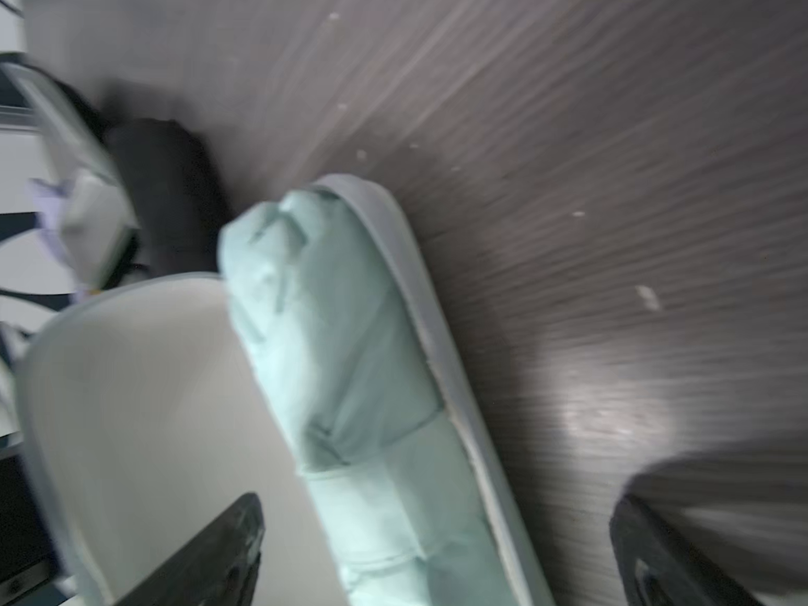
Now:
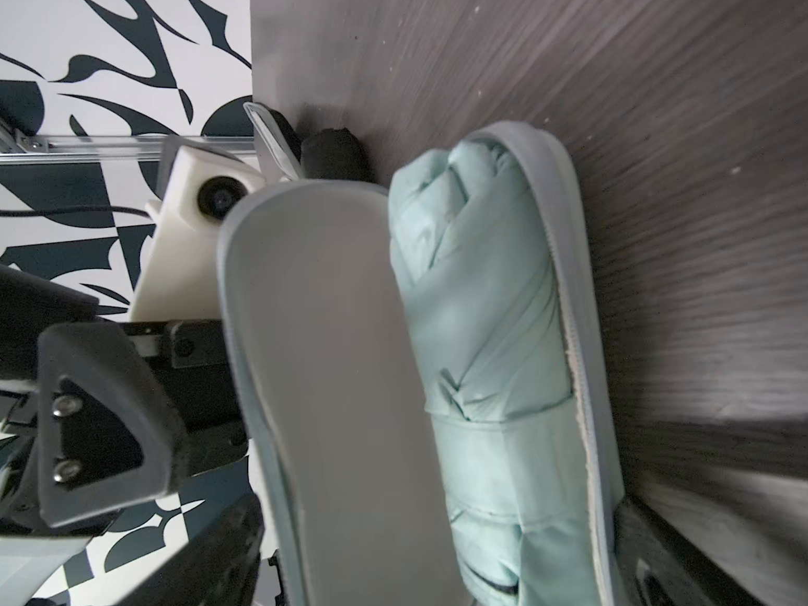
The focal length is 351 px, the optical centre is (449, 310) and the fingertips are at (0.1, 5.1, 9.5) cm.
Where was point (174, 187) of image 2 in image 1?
out of view
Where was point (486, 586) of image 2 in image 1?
out of view
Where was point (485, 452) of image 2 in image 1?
[371, 491]
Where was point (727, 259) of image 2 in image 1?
[576, 289]
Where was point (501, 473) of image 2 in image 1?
[391, 506]
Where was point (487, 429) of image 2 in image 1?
[368, 466]
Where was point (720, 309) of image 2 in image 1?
[573, 331]
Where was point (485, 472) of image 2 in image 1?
[374, 513]
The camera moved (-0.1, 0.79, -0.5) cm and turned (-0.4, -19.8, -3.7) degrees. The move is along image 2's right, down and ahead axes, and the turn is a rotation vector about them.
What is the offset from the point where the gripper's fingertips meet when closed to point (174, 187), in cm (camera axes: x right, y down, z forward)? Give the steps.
Match in image 1: out of view, so can't triangulate
Depth ≈ 15.0 cm
Right of the camera ≈ -11.8 cm
Down from the camera ≈ -4.9 cm
From the fingertips = (right, down, depth) − fingertips = (-11.8, -4.9, 15.0) − (0.1, 5.1, 9.5) = (-11.9, -10.0, 5.5) cm
Is that point where the fingertips would close? no
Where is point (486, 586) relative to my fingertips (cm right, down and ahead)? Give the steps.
Match in image 1: out of view, so can't triangulate
Depth ≈ 10.0 cm
Right of the camera ≈ 1.1 cm
Down from the camera ≈ 7.3 cm
From the fingertips = (right, down, depth) − fingertips = (1.1, 7.3, 10.0) − (0.1, 5.1, 9.5) = (1.0, 2.2, 0.5) cm
Is that point where the fingertips would close? no
